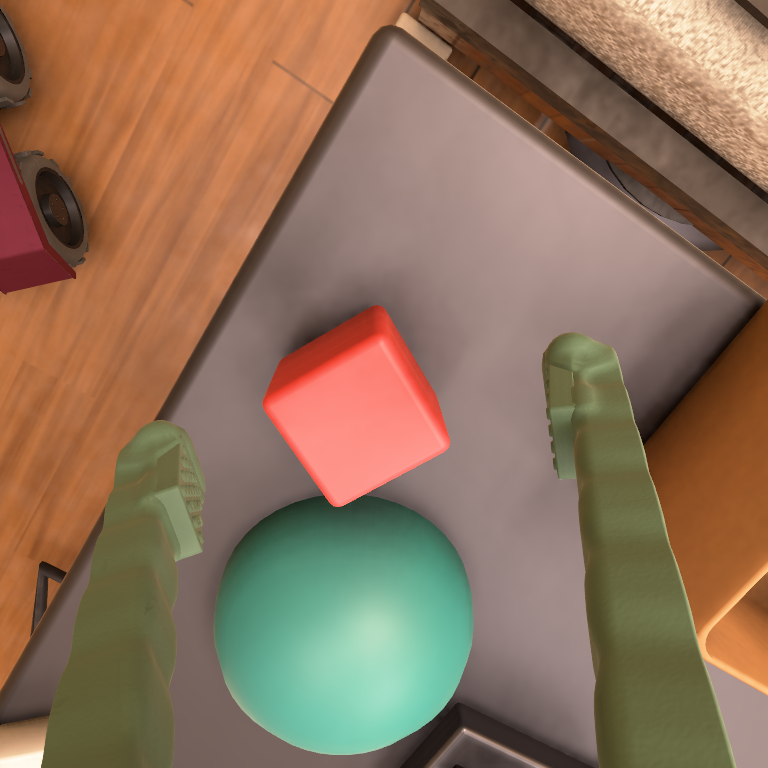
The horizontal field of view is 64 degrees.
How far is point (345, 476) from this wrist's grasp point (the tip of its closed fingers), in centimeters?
5.2

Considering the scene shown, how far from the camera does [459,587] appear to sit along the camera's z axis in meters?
0.267

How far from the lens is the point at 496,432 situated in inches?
10.59

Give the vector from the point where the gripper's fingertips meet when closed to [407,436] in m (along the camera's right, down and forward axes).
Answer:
(0.012, 0.009, 0.040)

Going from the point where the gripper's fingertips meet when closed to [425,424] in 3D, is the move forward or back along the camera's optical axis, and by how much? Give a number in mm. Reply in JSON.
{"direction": "forward", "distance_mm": 39}

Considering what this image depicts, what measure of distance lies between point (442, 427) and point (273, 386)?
0.200 ft

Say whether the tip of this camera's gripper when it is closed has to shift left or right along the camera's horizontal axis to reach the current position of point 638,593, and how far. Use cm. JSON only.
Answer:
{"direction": "right", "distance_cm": 3.7}

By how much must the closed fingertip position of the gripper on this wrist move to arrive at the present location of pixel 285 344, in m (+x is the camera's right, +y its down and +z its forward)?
(-0.036, -0.025, 0.080)

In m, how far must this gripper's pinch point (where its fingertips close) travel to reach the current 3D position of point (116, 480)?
0.067

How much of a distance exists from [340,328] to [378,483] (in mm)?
62

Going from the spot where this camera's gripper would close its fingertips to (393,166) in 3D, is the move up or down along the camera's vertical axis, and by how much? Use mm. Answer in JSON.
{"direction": "up", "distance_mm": 90}

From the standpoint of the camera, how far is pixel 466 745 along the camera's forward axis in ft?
1.003

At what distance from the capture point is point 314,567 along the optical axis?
0.244 meters

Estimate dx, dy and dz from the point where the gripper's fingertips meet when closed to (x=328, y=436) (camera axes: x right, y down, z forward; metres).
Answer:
(-0.015, 0.009, 0.040)

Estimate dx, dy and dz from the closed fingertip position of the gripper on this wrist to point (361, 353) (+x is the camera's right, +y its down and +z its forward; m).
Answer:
(-0.003, -0.019, 0.030)

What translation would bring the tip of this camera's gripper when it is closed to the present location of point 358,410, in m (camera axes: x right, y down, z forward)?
(-0.004, 0.000, 0.037)

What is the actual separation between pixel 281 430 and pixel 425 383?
0.199ft

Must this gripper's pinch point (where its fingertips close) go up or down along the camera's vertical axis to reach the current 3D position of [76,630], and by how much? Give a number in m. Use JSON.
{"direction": "down", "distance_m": 0.030}

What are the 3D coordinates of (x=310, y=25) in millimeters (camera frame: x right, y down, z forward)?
(-107, -522, 899)

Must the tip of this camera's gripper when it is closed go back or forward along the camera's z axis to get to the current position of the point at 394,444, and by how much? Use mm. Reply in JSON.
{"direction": "forward", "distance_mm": 41}
